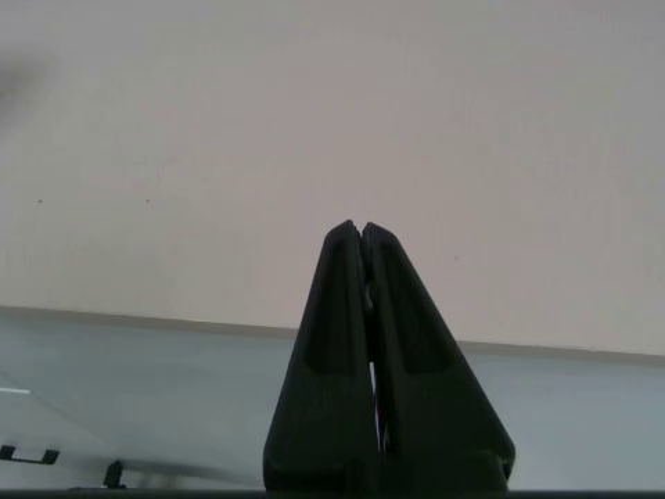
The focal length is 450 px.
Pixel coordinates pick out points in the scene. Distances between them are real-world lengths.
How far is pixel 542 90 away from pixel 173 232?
1.280ft

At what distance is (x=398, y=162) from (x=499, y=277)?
0.14 m

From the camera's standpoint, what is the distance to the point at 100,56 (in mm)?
517

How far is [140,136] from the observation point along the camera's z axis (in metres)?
0.42

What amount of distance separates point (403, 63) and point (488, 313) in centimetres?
31.9

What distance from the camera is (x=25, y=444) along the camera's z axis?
0.68 meters

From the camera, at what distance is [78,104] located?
458 mm

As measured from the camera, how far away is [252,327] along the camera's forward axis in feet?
0.99

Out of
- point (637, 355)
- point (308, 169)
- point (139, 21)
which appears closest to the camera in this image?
point (637, 355)

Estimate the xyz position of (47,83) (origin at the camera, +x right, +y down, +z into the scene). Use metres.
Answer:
(-0.309, -0.180, 0.483)

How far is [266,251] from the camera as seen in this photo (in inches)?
13.34

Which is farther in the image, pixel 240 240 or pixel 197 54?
pixel 197 54

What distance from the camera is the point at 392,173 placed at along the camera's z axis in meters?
0.39

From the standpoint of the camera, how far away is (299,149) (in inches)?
16.15

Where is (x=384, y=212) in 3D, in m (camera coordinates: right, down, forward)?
(0.042, -0.029, 0.362)

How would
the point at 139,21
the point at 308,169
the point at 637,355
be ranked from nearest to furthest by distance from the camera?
the point at 637,355 → the point at 308,169 → the point at 139,21

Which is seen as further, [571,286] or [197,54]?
[197,54]

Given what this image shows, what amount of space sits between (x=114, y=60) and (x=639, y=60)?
1.947 ft

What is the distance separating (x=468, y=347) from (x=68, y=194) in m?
0.34

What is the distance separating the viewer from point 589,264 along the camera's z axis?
33.0 cm

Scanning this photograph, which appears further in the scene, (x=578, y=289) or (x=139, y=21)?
(x=139, y=21)

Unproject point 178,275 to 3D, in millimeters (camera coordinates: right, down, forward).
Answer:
(-113, 19, 328)

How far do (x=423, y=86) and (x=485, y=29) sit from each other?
6.03 inches
